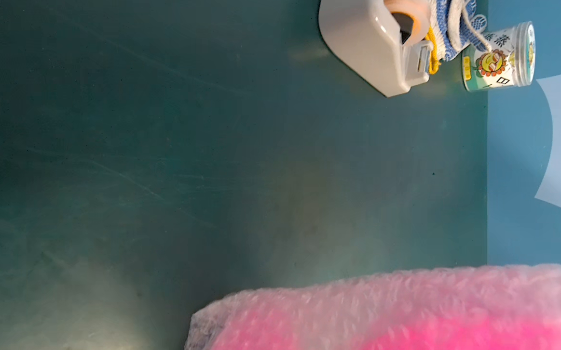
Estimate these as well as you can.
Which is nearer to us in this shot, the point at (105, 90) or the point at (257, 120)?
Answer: point at (105, 90)
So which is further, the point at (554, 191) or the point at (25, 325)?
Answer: point at (554, 191)
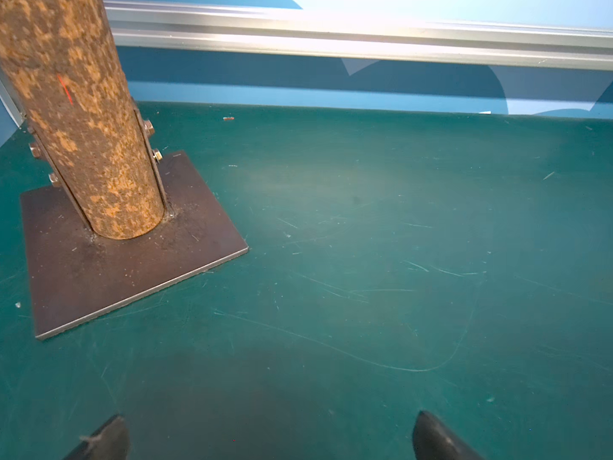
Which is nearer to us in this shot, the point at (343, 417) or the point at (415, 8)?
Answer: point at (343, 417)
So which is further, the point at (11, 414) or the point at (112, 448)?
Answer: point at (11, 414)
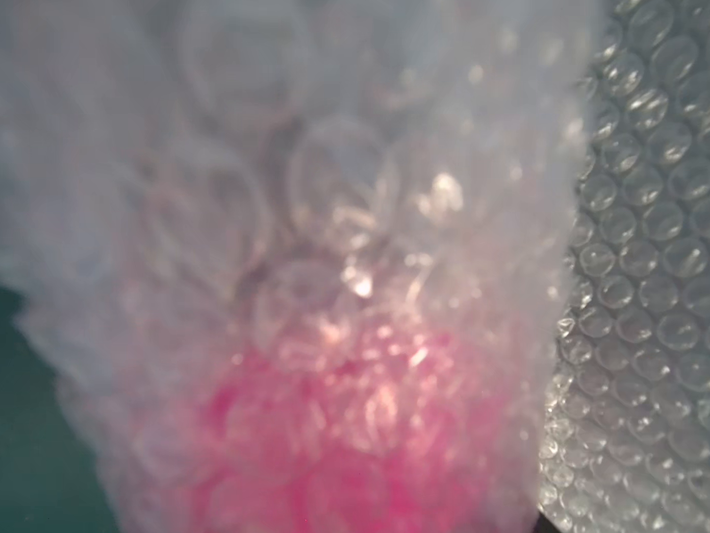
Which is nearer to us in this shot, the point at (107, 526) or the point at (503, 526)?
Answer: point at (503, 526)
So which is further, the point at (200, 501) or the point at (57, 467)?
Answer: point at (57, 467)
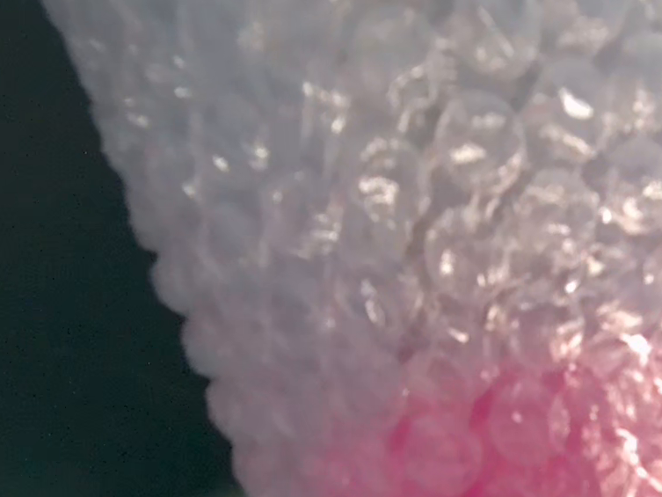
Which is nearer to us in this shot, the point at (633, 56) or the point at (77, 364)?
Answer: point at (633, 56)
